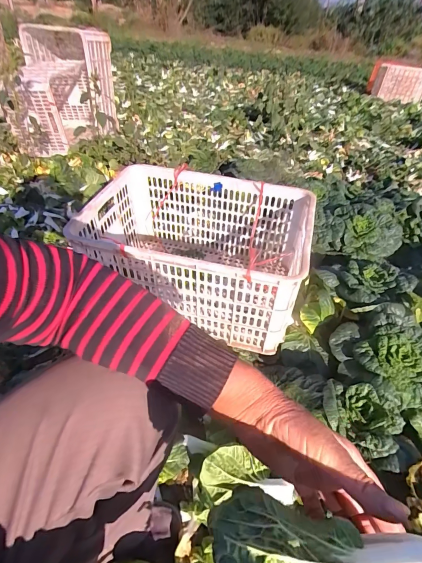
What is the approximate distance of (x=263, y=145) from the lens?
81.97 inches

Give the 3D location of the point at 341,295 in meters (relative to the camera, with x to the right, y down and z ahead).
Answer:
(0.384, 0.040, 0.931)

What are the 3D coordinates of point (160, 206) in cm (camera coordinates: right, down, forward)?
(-17.7, -26.5, 111.5)

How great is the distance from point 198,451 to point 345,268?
2.295ft

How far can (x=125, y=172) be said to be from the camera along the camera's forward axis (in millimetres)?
1006

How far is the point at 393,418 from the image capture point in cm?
67.0

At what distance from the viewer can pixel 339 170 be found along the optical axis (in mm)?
1904

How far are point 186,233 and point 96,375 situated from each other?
0.910 m

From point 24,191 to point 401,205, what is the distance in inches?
66.24

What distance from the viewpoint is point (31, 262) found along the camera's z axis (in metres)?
0.279

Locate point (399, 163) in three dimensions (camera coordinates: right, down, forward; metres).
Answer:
(1.138, -0.710, 1.910)

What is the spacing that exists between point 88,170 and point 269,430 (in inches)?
65.61

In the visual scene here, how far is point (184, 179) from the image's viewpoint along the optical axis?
3.327 ft

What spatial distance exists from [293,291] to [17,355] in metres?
0.745

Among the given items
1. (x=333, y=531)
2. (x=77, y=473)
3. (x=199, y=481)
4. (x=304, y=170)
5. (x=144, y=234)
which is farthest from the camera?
(x=304, y=170)

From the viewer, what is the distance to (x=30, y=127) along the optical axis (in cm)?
156.8

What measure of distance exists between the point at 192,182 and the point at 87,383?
32.60 inches

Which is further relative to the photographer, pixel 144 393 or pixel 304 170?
pixel 304 170

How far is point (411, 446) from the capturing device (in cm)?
63.2

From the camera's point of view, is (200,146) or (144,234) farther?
(200,146)

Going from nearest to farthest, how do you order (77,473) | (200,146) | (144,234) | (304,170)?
1. (77,473)
2. (144,234)
3. (304,170)
4. (200,146)

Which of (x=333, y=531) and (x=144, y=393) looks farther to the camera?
(x=144, y=393)

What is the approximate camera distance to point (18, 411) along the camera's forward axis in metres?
0.308
